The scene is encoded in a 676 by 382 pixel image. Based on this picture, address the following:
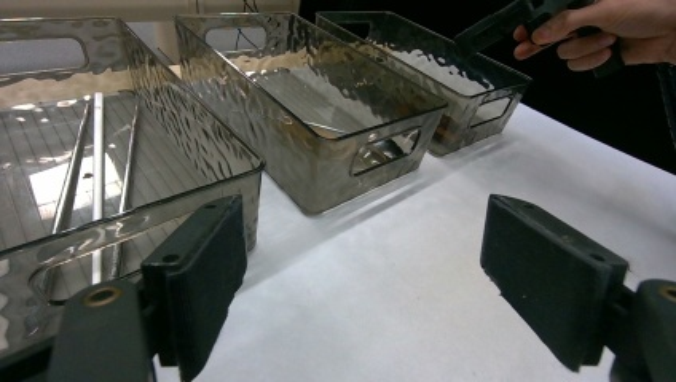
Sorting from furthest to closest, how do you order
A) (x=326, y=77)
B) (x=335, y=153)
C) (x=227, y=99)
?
(x=326, y=77)
(x=227, y=99)
(x=335, y=153)

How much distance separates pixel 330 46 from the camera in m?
0.412

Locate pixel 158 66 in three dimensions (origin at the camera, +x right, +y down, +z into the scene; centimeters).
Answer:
(-14.5, -10.2, 28.1)

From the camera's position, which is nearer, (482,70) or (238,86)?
(238,86)

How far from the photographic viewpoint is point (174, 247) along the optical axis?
70 millimetres

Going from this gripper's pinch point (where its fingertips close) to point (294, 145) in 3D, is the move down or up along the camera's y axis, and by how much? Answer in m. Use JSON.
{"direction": "up", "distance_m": 0.041}

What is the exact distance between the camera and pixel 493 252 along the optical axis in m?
0.095

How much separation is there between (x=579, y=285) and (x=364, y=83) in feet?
1.142

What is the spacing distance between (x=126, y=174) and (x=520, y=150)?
0.441 metres

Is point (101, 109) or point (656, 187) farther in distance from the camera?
point (656, 187)

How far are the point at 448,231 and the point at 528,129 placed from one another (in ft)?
0.958

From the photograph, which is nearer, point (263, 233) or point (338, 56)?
point (263, 233)

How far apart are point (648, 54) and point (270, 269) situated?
14.85 inches

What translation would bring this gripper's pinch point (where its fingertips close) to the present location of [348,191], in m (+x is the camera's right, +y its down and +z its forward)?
(-0.001, -0.006, 0.179)

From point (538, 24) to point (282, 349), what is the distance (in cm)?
33.9

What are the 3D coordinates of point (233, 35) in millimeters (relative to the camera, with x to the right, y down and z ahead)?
(-126, -190, 420)

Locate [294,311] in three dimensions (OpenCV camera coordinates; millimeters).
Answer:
(-27, 77, 218)

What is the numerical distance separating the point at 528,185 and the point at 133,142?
1.327ft

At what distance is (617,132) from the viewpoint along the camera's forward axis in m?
0.647

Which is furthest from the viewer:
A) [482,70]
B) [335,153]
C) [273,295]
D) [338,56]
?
[482,70]

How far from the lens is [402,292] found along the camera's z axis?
0.803 feet

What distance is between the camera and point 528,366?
219 mm

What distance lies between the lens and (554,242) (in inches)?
2.93

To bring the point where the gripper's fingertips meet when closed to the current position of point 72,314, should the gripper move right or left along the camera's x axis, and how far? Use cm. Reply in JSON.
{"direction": "left", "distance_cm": 5.4}

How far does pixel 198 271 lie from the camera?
0.068 m

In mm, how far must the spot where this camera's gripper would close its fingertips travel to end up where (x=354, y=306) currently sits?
136

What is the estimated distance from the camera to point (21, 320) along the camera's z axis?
0.504 ft
